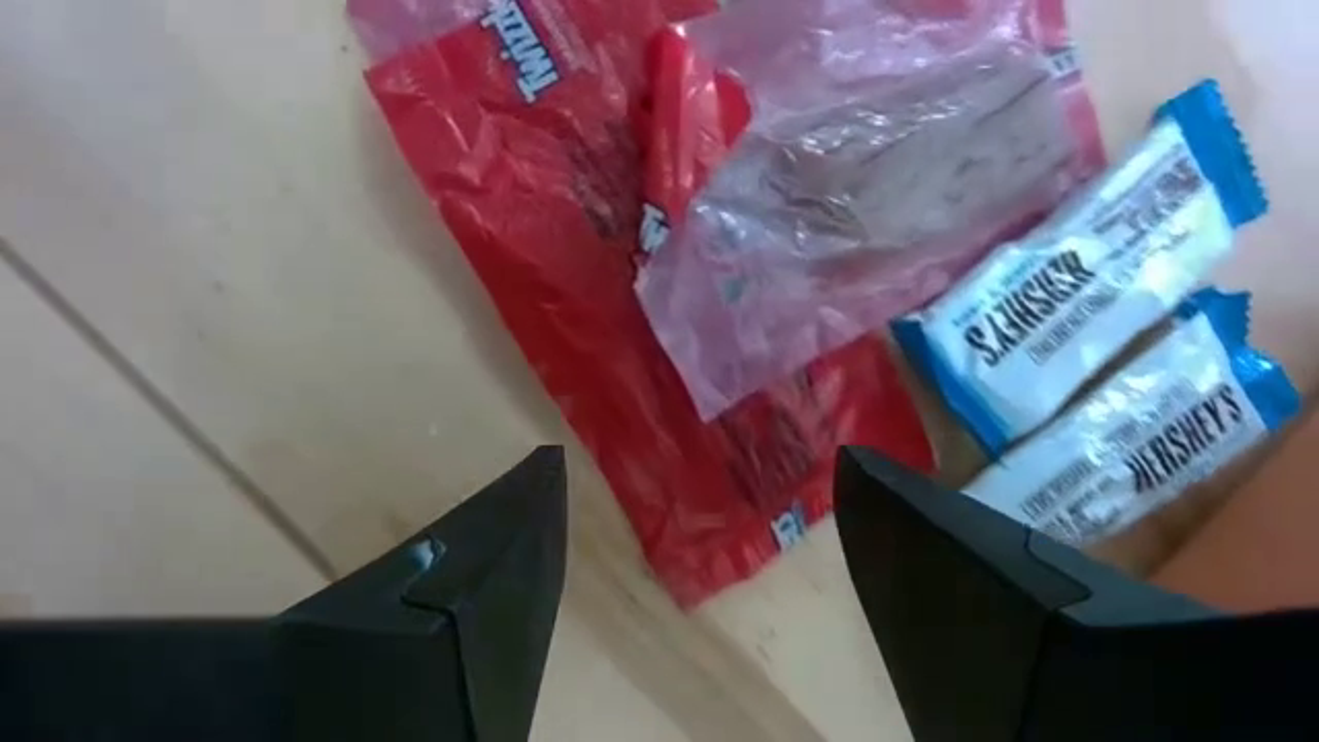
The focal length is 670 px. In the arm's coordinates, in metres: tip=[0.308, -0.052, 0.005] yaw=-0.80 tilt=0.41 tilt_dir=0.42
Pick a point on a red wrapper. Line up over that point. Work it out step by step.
Red wrapper: pixel (596, 268)
Spot straight below the gripper: (705, 470)
Gap right in the image ≈ -0.020 m
Gap up in the image ≈ 0.035 m
Image right, in the arm's axes = (cos(yaw), sin(yaw)) = (cos(-0.80), sin(-0.80)) = (0.697, -0.717)
Image up, in the arm's axes = (-sin(yaw), cos(yaw)) = (0.717, 0.697)
Move = gap right × image right + gap up × image up = -0.020 × (0.697, -0.717) + 0.035 × (0.717, 0.697) = (0.011, 0.039) m
New position = tip + move = (0.308, -0.052) + (0.011, 0.039) = (0.319, -0.013) m
Distance to move = √(0.011² + 0.039²) = 0.041 m
Already lined up (within 0.02 m)? 0.041 ≥ 0.02, so no
